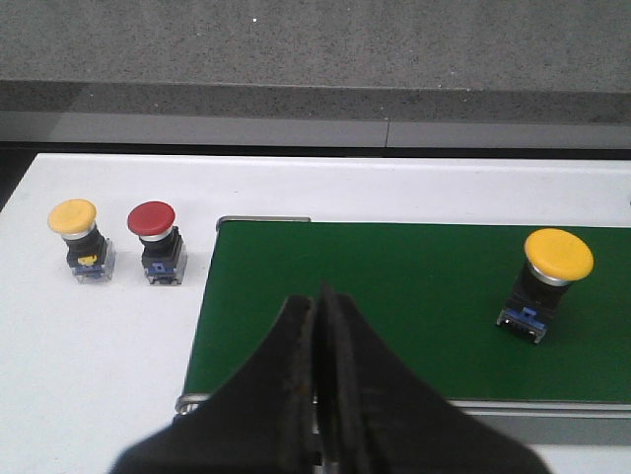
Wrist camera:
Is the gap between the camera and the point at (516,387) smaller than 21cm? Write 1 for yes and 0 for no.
0

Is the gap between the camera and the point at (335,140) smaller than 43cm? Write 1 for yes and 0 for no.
0

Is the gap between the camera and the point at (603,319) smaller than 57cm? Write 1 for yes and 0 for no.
1

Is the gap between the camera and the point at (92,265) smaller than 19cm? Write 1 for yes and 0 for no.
0

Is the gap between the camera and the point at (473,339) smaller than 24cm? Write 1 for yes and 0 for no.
0

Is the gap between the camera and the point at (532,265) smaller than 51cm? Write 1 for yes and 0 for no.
1

